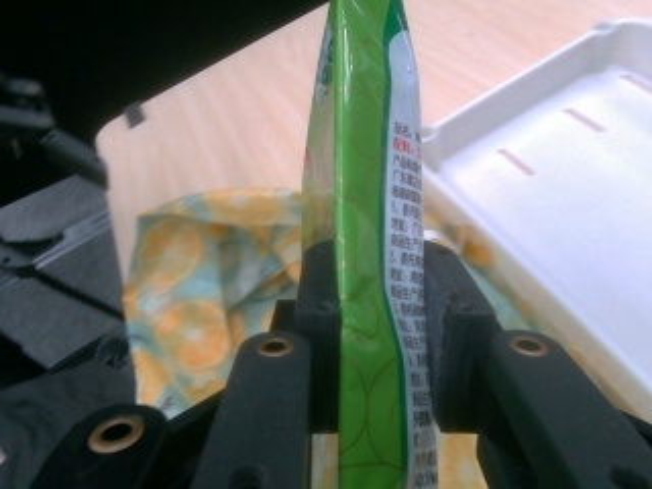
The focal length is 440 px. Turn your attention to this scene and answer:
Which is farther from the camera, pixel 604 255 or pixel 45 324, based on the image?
pixel 45 324

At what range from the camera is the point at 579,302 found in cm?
26.3

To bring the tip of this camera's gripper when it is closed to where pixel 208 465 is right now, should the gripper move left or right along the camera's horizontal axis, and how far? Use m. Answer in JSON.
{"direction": "left", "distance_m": 0.024}

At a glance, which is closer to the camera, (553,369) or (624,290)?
(553,369)

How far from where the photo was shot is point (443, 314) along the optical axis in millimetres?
77

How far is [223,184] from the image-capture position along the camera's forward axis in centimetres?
40.1

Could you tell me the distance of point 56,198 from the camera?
55.02 inches

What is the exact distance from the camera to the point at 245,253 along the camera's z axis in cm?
31.9

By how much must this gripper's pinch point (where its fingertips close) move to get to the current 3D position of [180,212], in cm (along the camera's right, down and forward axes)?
(-10.1, -2.6, 16.5)

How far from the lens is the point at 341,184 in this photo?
3.18 inches

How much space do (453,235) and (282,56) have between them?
300 millimetres

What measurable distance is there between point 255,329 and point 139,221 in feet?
0.35

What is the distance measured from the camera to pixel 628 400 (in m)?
0.22

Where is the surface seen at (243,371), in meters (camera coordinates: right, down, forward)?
(-0.012, 0.019, 0.065)

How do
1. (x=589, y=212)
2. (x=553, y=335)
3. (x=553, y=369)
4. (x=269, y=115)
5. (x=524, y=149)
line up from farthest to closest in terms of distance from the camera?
1. (x=269, y=115)
2. (x=524, y=149)
3. (x=589, y=212)
4. (x=553, y=335)
5. (x=553, y=369)

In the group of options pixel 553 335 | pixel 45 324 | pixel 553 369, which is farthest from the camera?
pixel 45 324

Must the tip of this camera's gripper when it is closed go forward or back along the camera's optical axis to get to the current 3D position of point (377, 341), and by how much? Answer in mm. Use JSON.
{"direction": "back", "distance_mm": 37}

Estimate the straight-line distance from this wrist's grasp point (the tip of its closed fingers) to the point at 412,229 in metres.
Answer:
0.03

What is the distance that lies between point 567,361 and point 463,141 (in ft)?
0.98

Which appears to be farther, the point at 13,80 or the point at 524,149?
the point at 524,149

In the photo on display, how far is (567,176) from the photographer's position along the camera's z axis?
310mm

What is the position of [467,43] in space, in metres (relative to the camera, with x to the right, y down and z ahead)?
(0.135, -0.191, 0.418)

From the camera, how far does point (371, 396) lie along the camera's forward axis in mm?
73

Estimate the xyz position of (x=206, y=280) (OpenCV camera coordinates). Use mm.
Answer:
(-81, 24, 303)

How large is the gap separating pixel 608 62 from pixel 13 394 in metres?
0.57

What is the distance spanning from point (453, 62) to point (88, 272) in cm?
127.8

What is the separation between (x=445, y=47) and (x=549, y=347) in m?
0.42
